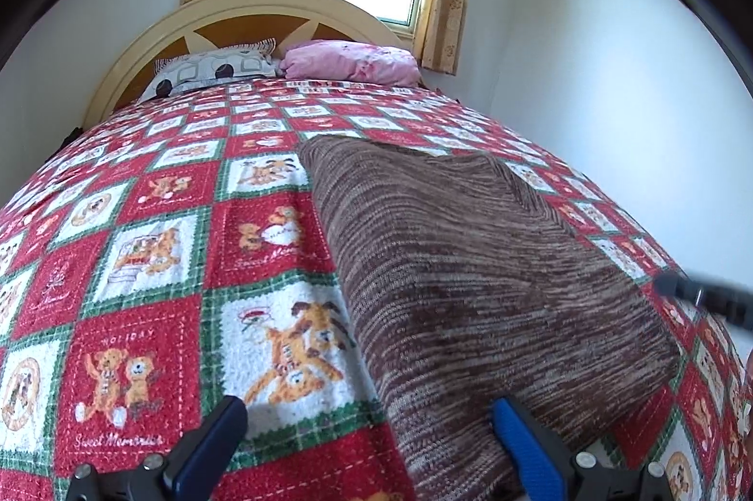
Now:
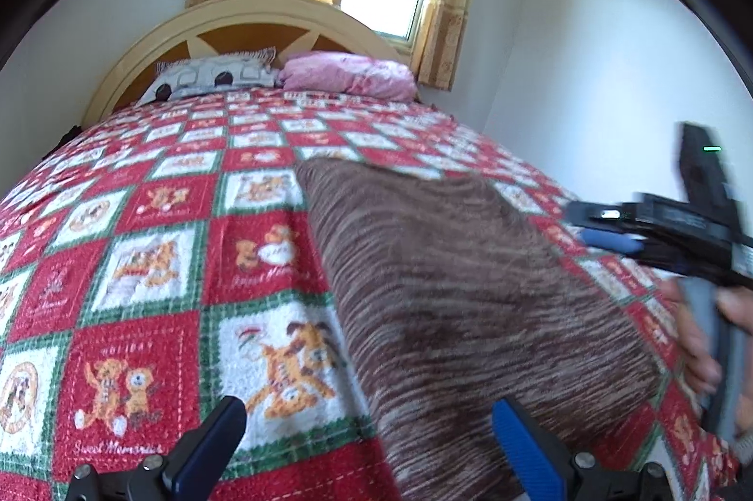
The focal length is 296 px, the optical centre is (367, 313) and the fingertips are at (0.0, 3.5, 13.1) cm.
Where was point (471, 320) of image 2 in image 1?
[484, 297]
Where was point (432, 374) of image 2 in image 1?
[443, 356]
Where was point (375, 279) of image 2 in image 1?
[379, 254]
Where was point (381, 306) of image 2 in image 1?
[386, 283]
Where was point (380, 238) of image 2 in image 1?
[384, 212]
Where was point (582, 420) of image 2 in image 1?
[603, 401]
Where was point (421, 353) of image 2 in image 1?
[432, 333]
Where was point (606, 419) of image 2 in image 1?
[628, 398]
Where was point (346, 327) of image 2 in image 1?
[351, 307]
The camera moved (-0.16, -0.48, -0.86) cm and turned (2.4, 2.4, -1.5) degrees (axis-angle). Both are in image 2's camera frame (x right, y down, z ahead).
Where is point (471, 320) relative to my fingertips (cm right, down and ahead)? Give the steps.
In image 1: (484, 297)
Lens distortion: small
Corrected for the turn = (484, 297) rotated by (-2.4, -2.4, 1.5) degrees = (470, 312)
Parallax in y = 312 - 320 = -8 px, too small to triangulate
Depth ≈ 13.2 cm
Right of the camera ≈ 4.8 cm
Down from the camera ≈ 0.3 cm
From the fingertips = (right, down, depth) - fingertips = (4.8, 0.3, 13.2) - (0.0, 3.5, 13.1) = (4.8, -3.2, 0.1) cm
Is that point where the fingertips would close? no
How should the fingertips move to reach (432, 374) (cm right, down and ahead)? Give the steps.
In image 1: (443, 356)
Lens distortion: small
Corrected for the turn = (443, 356) rotated by (-2.4, -2.4, 1.5) degrees = (429, 370)
Parallax in y = 370 - 374 = -4 px, too small to triangulate
Depth ≈ 11.0 cm
Right of the camera ≈ 2.5 cm
Down from the camera ≈ 2.4 cm
From the fingertips = (right, down, depth) - fingertips = (2.5, 2.4, 11.0) - (0.0, 3.5, 13.1) = (2.5, -1.1, -2.1) cm
Is that point where the fingertips would close? maybe
